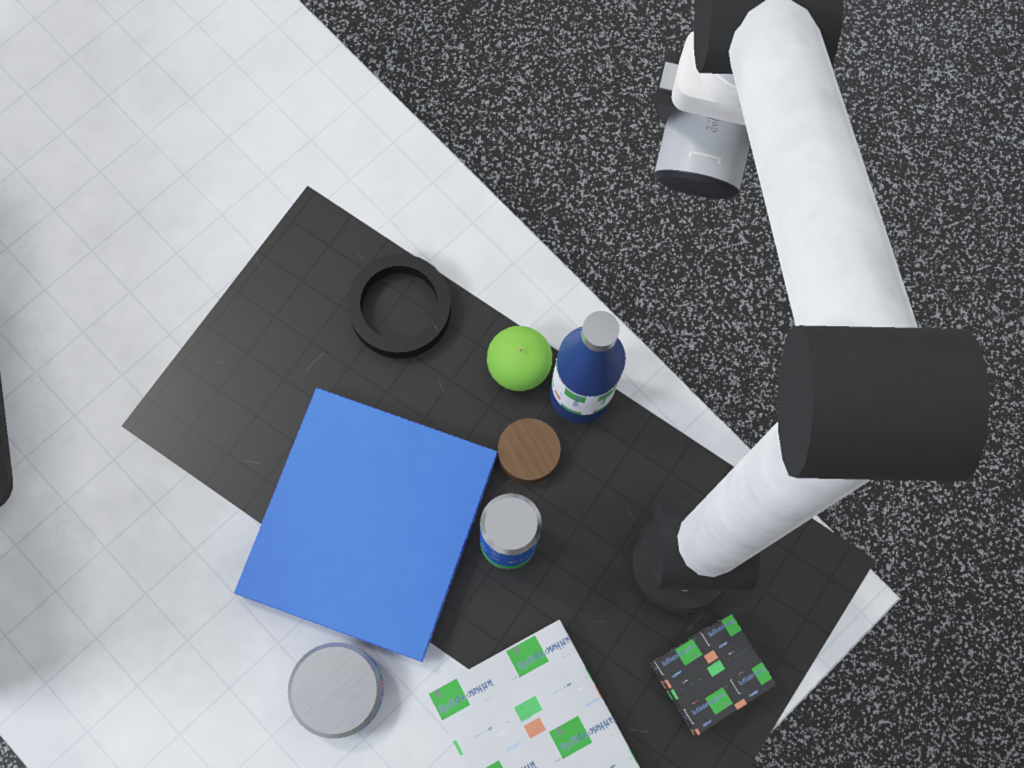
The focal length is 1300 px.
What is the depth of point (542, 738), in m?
1.183
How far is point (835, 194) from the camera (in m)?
0.673
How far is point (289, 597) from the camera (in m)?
1.203
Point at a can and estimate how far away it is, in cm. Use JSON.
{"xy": [509, 530], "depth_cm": 111.5}
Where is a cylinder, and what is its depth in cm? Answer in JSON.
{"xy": [528, 450], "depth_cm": 124.6}
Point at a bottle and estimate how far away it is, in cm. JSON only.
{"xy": [588, 369], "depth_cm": 111.5}
